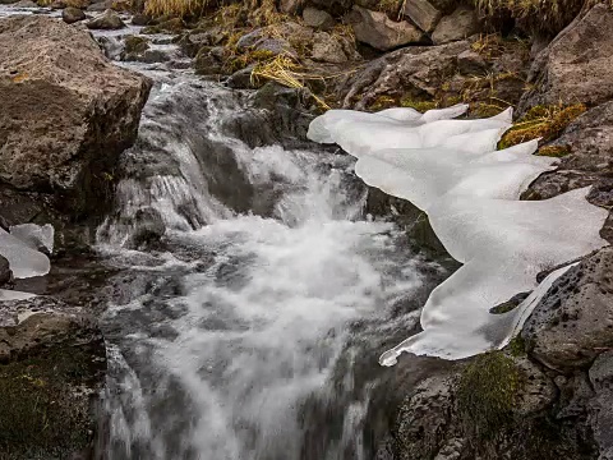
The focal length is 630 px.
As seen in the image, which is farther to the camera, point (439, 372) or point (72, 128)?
point (72, 128)

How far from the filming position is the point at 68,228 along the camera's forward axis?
5516 millimetres

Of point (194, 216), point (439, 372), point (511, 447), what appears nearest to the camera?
point (511, 447)

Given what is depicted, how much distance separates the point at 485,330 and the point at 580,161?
2429 mm

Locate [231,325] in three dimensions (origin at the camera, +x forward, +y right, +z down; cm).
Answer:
(449, -54, 68)

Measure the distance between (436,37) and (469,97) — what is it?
195cm

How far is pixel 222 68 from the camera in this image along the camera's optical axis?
9539 millimetres

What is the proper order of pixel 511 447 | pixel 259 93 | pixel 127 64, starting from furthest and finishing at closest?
1. pixel 127 64
2. pixel 259 93
3. pixel 511 447

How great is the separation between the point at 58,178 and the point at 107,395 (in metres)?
2.53

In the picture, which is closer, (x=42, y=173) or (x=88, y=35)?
(x=42, y=173)

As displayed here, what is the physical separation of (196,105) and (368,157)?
106 inches

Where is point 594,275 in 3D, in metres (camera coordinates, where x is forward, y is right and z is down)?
(2.90, 1.29, 0.20)

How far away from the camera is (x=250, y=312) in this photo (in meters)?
4.65

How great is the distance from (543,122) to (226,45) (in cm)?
584

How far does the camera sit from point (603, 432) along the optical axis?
2538 mm

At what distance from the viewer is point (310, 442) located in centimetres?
376

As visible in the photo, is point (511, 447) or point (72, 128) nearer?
point (511, 447)

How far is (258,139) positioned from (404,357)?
4.24 metres

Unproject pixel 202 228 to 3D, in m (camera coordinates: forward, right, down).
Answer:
(6.13, -1.02, -0.02)

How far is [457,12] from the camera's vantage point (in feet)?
28.9

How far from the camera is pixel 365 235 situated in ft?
19.3

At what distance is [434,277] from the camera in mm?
4895

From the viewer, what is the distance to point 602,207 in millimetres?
4562
